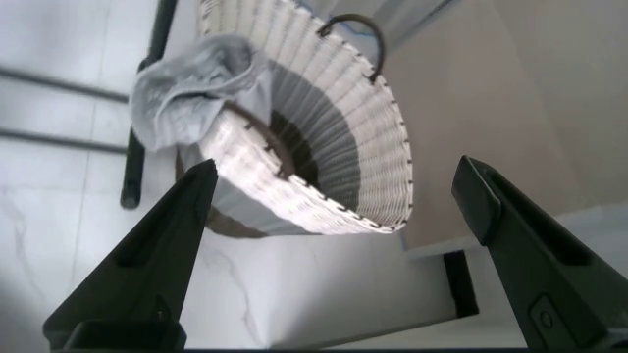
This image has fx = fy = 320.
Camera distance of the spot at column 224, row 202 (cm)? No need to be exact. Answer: Approximately 62 cm.
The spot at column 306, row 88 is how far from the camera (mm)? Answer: Approximately 731 mm.
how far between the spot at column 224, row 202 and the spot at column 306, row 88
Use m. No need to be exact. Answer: Approximately 0.32 m.
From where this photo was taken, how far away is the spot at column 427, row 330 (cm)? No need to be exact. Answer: Approximately 98 cm.
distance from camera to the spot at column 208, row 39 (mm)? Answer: Approximately 370 mm.
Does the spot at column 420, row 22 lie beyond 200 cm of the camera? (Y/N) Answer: N.
